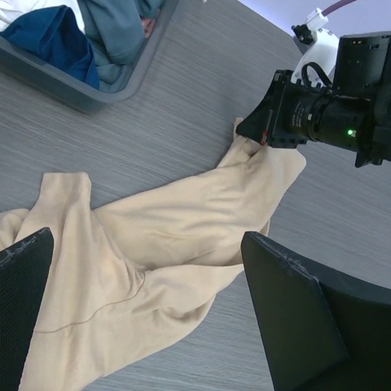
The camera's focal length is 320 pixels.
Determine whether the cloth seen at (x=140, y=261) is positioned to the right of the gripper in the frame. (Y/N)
N

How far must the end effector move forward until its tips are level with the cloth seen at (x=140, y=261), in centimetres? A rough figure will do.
about 11 cm

